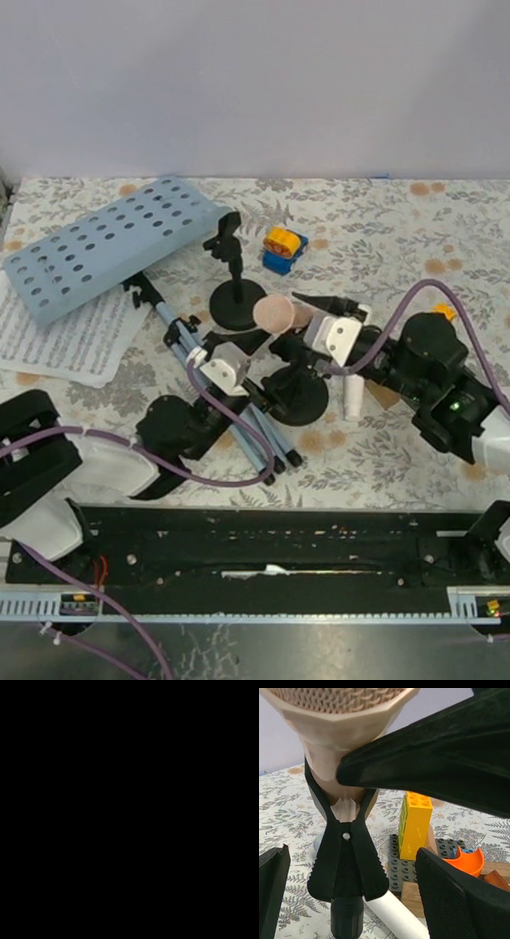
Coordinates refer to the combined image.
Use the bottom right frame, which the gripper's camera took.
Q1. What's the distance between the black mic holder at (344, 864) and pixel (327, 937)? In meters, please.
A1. Approximately 0.233 meters.

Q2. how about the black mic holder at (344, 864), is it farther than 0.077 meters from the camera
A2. yes

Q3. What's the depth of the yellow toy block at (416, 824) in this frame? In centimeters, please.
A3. I'd say 39.8 centimeters.

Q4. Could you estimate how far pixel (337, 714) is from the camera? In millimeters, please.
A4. It's roughly 64 millimeters from the lens.

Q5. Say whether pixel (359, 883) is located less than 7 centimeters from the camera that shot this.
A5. no

